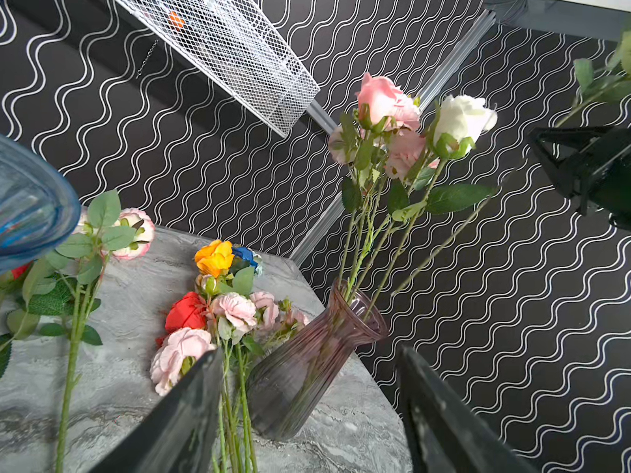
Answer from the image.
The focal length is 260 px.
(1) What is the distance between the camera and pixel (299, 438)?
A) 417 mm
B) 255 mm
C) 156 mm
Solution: A
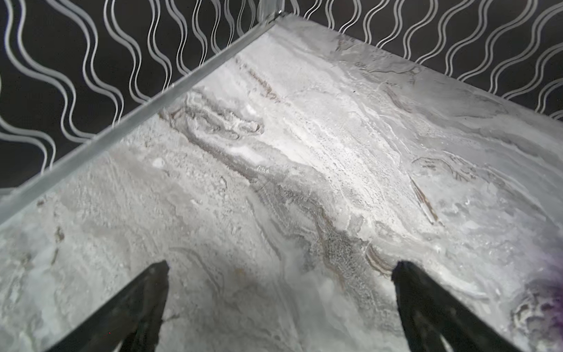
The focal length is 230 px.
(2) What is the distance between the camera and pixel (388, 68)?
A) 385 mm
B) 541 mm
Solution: A
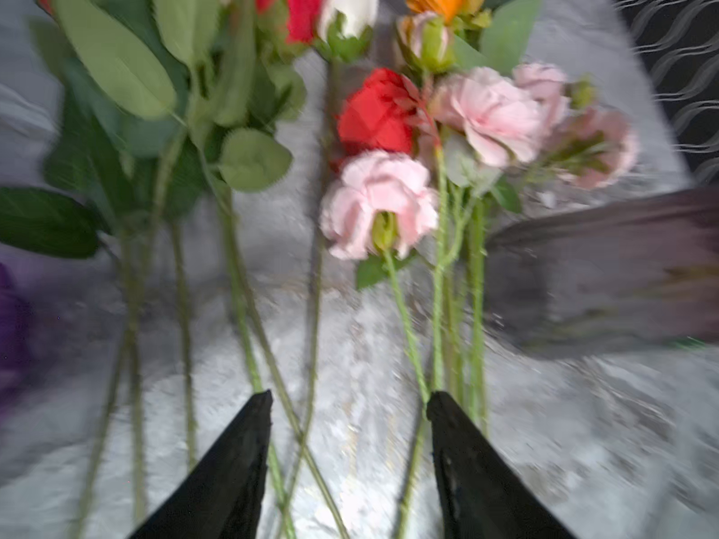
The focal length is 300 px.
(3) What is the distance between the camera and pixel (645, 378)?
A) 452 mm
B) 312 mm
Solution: B
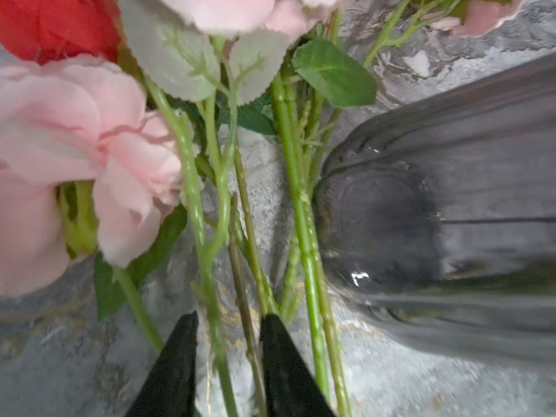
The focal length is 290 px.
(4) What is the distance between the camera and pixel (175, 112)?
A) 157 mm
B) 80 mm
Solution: B
